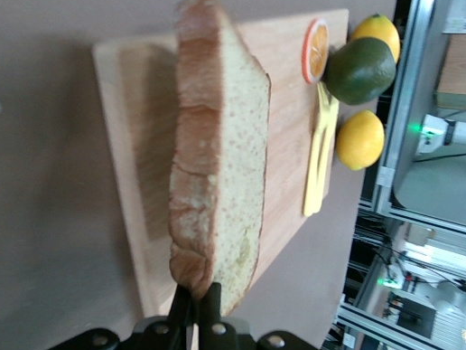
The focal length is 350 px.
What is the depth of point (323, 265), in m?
0.638
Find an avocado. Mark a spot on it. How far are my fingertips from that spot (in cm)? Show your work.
Where the fingertips would meet: pixel (200, 303), depth ~ 16.4 cm
Avocado: pixel (360, 70), depth ~ 33.0 cm
Ahead = object depth - fingertip depth = 33.0 - 16.4 = 16.6 cm
Right of the fingertips ~ 14.1 cm
Down from the fingertips ~ -16.0 cm
Total distance = sqrt(ahead**2 + right**2 + down**2) = sqrt(16.6**2 + 14.1**2 + (-16.0)**2) = 27.0 cm
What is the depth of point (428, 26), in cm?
113.4
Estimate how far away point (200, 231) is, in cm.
14.5
